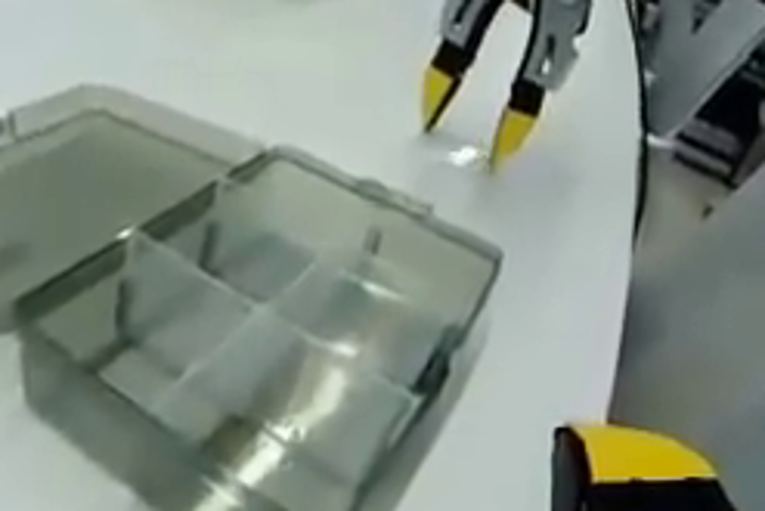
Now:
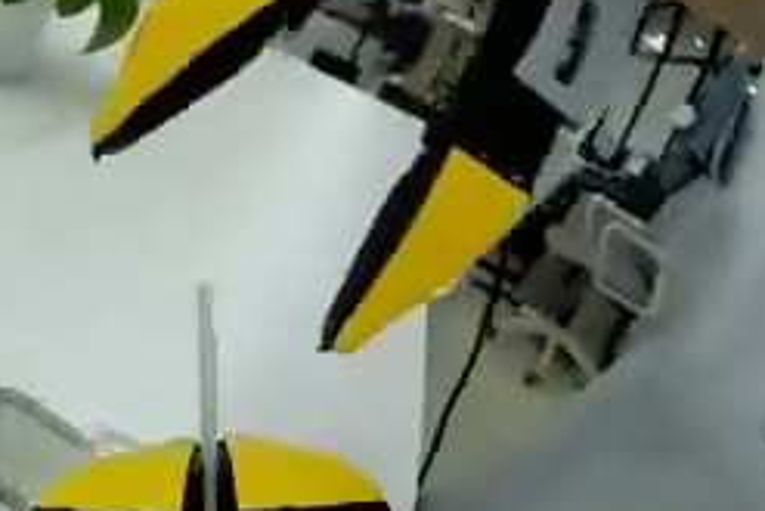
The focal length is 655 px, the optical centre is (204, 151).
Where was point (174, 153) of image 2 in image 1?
[398, 2]
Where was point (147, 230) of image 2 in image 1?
[380, 70]
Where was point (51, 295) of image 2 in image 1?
[304, 115]
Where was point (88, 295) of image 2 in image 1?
[336, 114]
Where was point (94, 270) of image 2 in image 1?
[339, 98]
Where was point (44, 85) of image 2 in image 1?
out of view
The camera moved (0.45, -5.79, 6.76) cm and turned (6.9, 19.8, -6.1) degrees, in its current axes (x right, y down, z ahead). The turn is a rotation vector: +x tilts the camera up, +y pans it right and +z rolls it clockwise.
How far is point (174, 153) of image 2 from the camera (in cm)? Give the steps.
In image 1: (398, 2)
Lens distortion: too large to triangulate
Depth by eye ≈ 69.8 cm
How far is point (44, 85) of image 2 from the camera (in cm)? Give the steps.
In image 1: out of view, so can't triangulate
Depth by eye ≈ 73.6 cm
